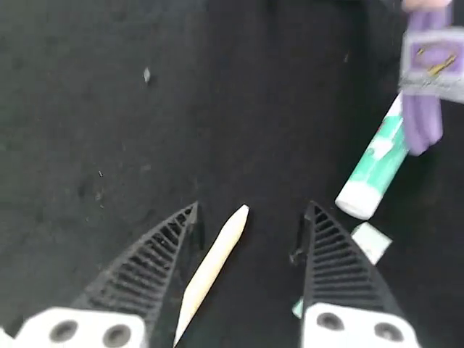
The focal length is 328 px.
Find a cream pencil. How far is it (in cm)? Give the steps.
Pixel: (211, 269)
Endpoints: (197, 268), (215, 279)
Apparent size = √((215 - 197)² + (279 - 268)²) = 21 px
Physical size ≈ 1.2 cm
Distance = focal length × physical size / apparent size = 328 × 1.2 / 21 = 18.7 cm
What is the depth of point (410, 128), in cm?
16.8
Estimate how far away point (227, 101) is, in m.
0.22
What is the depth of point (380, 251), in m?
0.17
